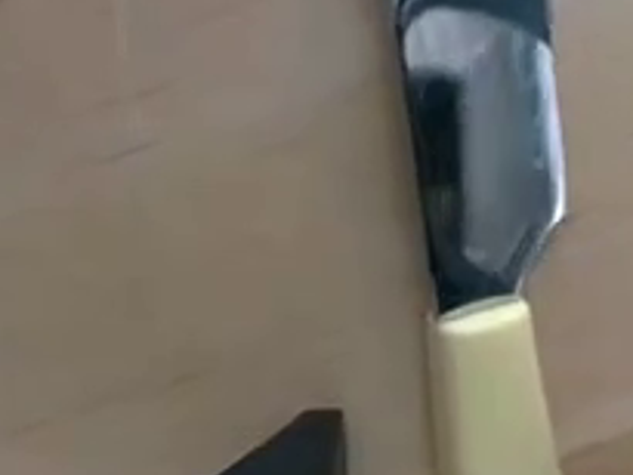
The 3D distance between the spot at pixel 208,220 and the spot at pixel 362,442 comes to 3.0 centimetres.
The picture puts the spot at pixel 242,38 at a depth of 9.2 centimetres.
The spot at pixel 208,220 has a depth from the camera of 9.7 centimetres.
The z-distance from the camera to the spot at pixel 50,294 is 9.8 centimetres.
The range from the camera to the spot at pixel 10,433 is 10.2 centimetres.
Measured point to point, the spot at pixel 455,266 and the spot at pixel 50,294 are 3.9 centimetres apart.
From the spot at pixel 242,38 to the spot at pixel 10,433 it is 4.5 centimetres.
